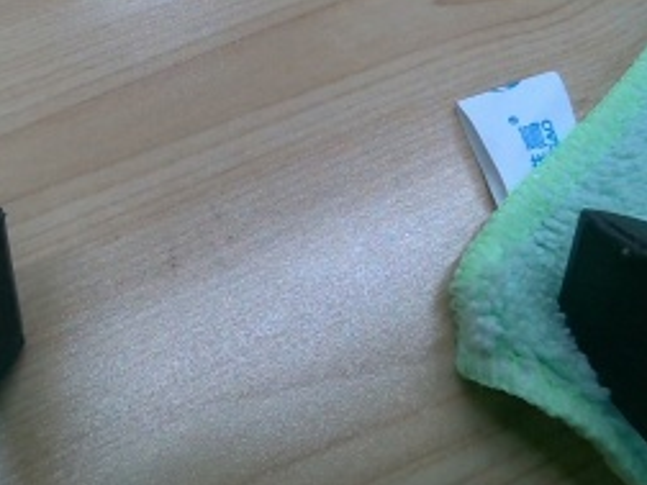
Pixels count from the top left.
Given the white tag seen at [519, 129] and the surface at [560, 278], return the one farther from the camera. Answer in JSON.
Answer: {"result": "white tag seen at [519, 129]"}
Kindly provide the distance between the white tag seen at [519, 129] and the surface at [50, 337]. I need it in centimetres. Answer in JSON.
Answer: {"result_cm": 9.9}
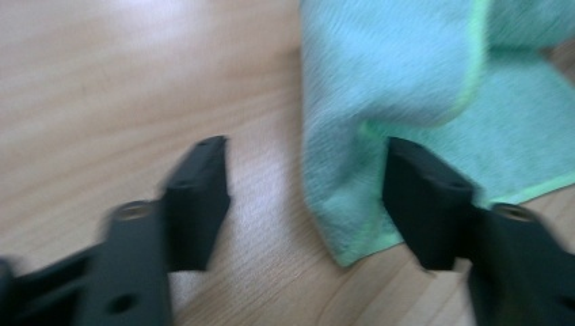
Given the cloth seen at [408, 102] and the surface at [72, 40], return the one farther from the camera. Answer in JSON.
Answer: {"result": "surface at [72, 40]"}
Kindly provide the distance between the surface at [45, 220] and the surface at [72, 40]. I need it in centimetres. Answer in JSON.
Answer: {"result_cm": 9.1}
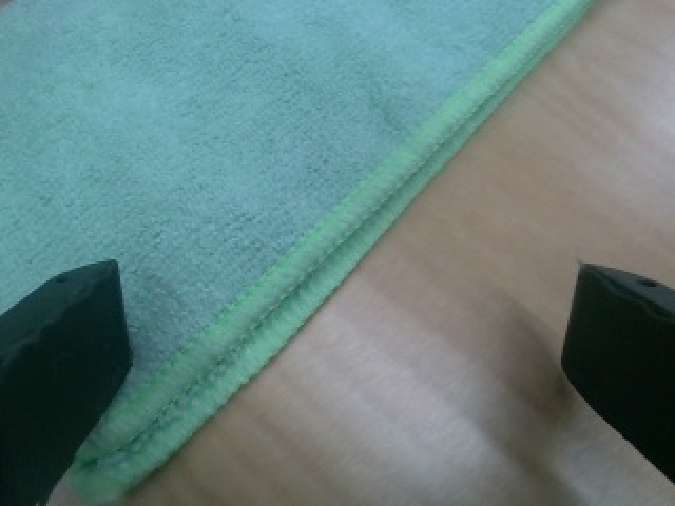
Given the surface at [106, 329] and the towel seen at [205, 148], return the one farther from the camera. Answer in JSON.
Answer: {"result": "towel seen at [205, 148]"}
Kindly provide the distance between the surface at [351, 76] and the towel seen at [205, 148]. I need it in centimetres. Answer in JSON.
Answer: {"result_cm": 5.0}
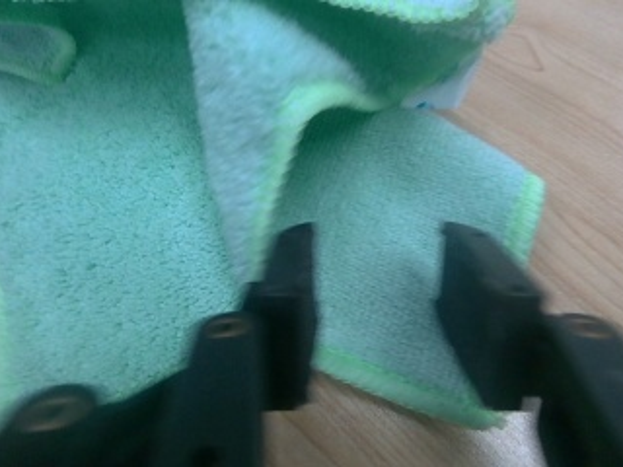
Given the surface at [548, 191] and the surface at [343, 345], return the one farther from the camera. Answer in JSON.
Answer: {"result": "surface at [548, 191]"}
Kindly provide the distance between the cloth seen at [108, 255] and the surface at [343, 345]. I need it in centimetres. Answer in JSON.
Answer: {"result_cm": 7.2}
